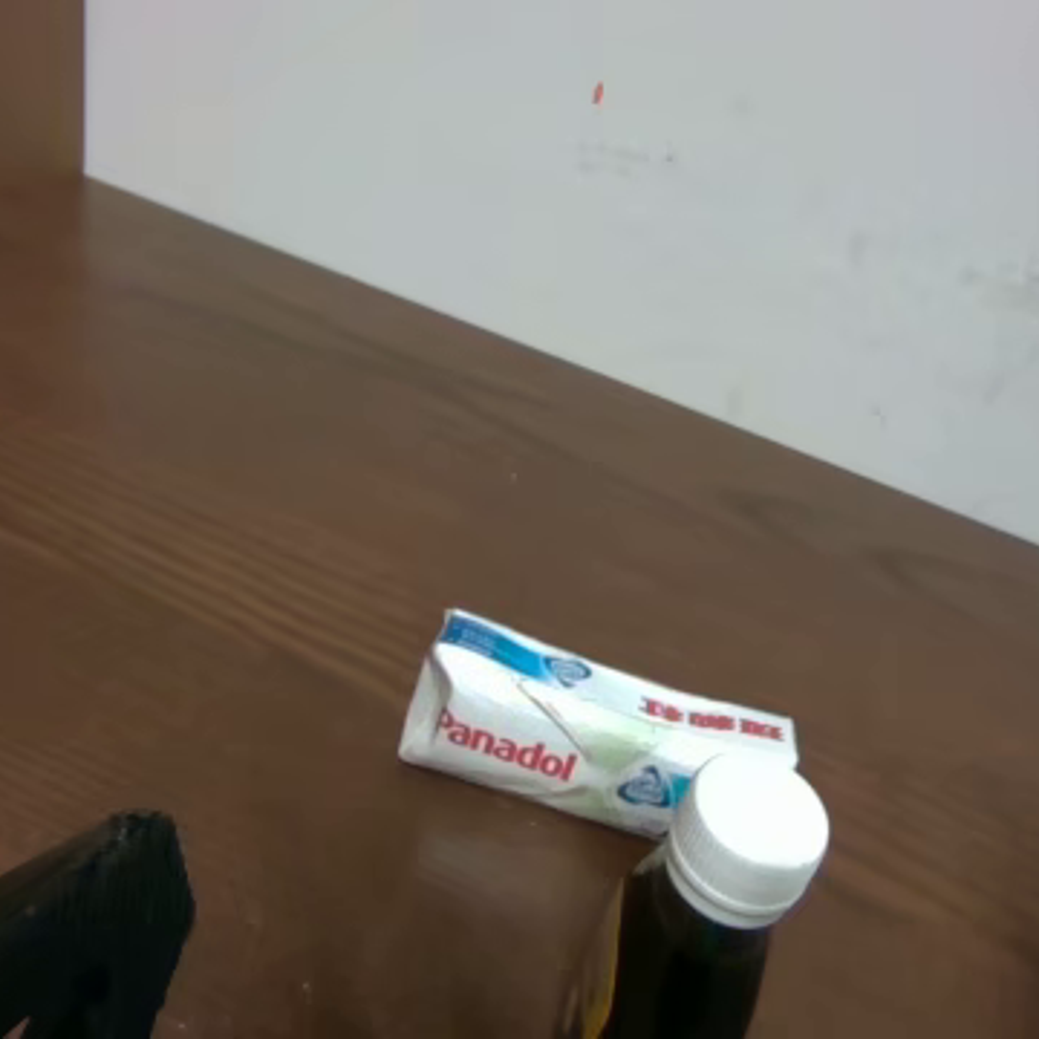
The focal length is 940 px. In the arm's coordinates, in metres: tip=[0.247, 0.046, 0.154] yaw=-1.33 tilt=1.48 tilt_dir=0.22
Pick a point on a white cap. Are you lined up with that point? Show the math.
White cap: at (748, 838)
Where the gripper would land if it went straight down: below the image
Gap right in the image: about 0.048 m
Gap up in the image: about 0.060 m
Image right, in the arm's axes = (cos(yaw), sin(yaw)) = (cos(-1.33), sin(-1.33)) = (0.238, -0.971)
Image up, in the arm's axes = (-sin(yaw), cos(yaw)) = (0.971, 0.238)
Move = gap right * image right + gap up * image up = 0.048 * (0.238, -0.971) + 0.060 * (0.971, 0.238) = (0.070, -0.032) m
Target = tip + move = (0.247, 0.046) + (0.070, -0.032) = (0.317, 0.014) m
Length of the move = sqrt(0.070^2 + (-0.032)^2) = 0.077 m
Lined up (within 0.02 m)? 0.077 >= 0.02, so no
